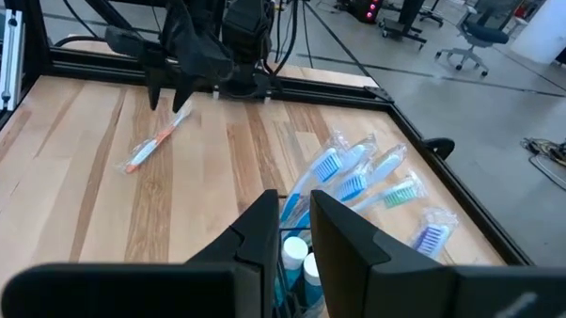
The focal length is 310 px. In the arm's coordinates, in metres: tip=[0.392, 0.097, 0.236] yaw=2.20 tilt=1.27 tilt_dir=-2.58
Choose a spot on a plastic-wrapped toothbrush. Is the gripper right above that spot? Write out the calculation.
Plastic-wrapped toothbrush: at (408, 191)
Where the gripper would land: below the picture
Error right in the picture ≈ 0.138 m
Error up in the picture ≈ 0.113 m
Picture right, in the arm's axes = (cos(yaw), sin(yaw)) = (cos(2.20), sin(2.20)) = (-0.589, 0.808)
Picture up, in the arm's axes = (-sin(yaw), cos(yaw)) = (-0.808, -0.589)
Move = error right · picture right + error up · picture up = 0.138 · (-0.589, 0.808) + 0.113 · (-0.808, -0.589) = (-0.173, 0.045) m
Goal = tip + move = (0.392, 0.097) + (-0.173, 0.045) = (0.219, 0.142) m
Length of the move = √((-0.173)² + 0.045²) = 0.179 m
Lined up (within 0.02 m)? 0.179 ≥ 0.02, so no
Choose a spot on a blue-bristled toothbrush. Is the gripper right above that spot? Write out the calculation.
Blue-bristled toothbrush: at (431, 241)
Where the gripper would land: below the picture
Error right in the picture ≈ 0.124 m
Error up in the picture ≈ 0.052 m
Picture right, in the arm's axes = (cos(yaw), sin(yaw)) = (cos(2.20), sin(2.20)) = (-0.589, 0.808)
Picture up, in the arm's axes = (-sin(yaw), cos(yaw)) = (-0.808, -0.589)
Move = error right · picture right + error up · picture up = 0.124 · (-0.589, 0.808) + 0.052 · (-0.808, -0.589) = (-0.115, 0.070) m
Goal = tip + move = (0.392, 0.097) + (-0.115, 0.070) = (0.277, 0.167) m
Length of the move = √((-0.115)² + 0.070²) = 0.135 m
Lined up (within 0.02 m)? 0.135 ≥ 0.02, so no
